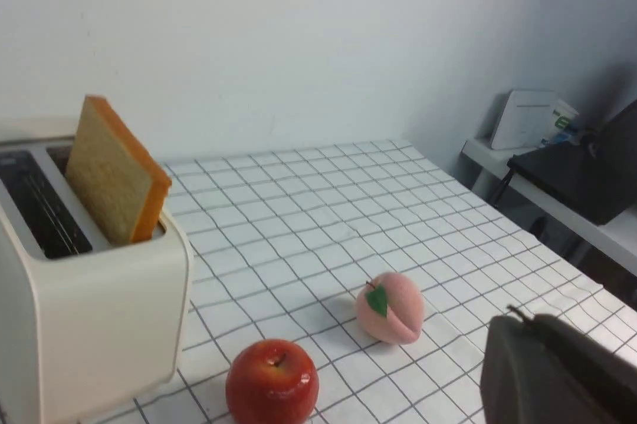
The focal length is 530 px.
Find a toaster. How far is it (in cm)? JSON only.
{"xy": [74, 301], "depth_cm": 33.7}
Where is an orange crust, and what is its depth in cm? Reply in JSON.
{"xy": [160, 180], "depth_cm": 36.2}
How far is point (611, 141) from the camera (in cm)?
131.9
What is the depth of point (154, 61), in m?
0.67
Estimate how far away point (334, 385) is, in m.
0.53
